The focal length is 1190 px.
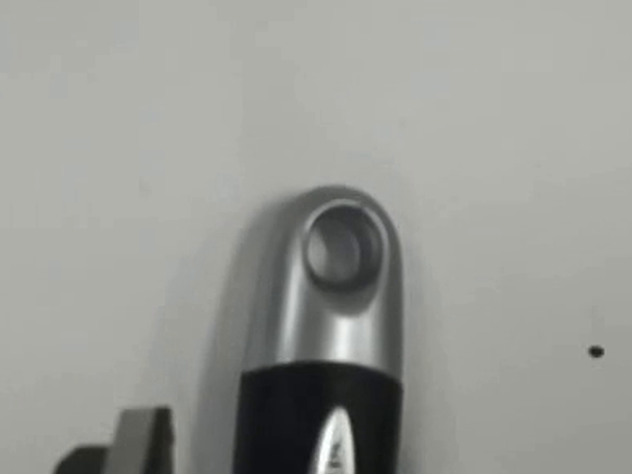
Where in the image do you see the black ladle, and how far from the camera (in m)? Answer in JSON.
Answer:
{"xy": [282, 431], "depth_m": 0.201}

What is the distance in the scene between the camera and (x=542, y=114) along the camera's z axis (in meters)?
0.241

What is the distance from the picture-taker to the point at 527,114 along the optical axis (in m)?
0.240

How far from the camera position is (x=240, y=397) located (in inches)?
8.27

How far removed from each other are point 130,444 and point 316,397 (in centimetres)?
6.4

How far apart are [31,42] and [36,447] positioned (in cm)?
7.4

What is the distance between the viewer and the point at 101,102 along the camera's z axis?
0.722ft

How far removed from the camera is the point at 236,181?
22.5 cm

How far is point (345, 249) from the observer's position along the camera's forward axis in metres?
0.212

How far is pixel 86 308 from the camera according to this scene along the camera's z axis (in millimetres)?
217

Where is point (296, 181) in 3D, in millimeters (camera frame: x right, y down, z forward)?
(-4, -10, 228)

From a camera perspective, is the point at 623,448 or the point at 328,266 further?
the point at 623,448

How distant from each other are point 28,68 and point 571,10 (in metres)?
0.108

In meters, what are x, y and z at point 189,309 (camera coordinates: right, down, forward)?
(-0.024, 0.014, 0.222)

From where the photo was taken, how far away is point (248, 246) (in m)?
0.225
